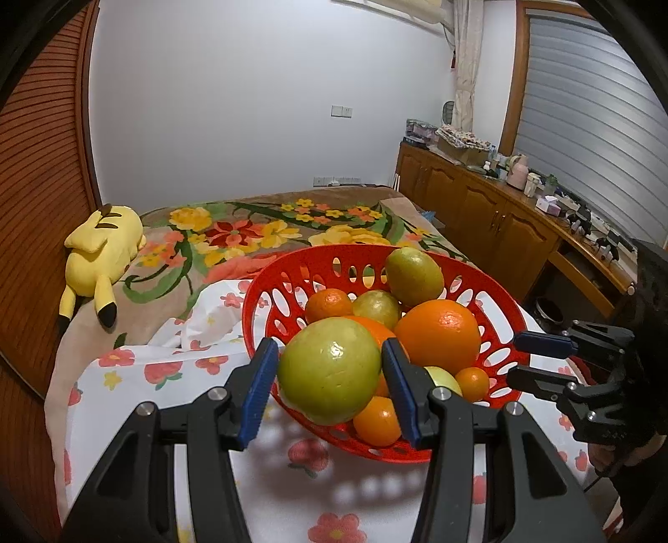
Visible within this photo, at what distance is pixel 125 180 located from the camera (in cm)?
136.3

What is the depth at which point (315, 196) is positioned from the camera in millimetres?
1271

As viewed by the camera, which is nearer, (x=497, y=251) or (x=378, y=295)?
(x=378, y=295)

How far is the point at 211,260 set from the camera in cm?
81.6

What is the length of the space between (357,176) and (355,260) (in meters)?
2.016

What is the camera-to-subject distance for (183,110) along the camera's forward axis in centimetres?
126.1

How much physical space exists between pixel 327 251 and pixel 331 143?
73.79 inches

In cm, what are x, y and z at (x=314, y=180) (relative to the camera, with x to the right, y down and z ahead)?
(-14.3, -79.3, 200.8)

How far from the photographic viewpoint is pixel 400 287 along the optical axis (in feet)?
0.827

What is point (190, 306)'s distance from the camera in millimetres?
636

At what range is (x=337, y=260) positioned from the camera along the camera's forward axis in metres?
0.304

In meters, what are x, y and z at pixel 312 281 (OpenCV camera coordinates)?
(-0.020, 0.005, 0.270)

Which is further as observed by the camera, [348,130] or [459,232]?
[348,130]

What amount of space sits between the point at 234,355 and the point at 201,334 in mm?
280

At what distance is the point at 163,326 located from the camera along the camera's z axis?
1.691 feet

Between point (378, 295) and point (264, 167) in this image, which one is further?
point (264, 167)

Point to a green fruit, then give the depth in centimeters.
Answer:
(328, 370), 9.9 centimeters

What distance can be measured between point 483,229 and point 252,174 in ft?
5.511
